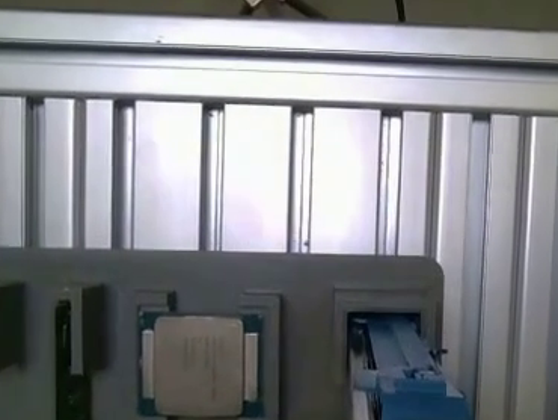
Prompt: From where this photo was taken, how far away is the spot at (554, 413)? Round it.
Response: Roughly 25 cm from the viewpoint.

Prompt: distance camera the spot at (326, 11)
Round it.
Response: The spot at (326, 11) sits about 102 cm away.

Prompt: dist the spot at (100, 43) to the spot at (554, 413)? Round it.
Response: ~26 cm

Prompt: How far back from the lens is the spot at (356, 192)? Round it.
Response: Estimated at 26 cm.

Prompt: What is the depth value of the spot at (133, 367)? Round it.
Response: Maybe 26 cm.

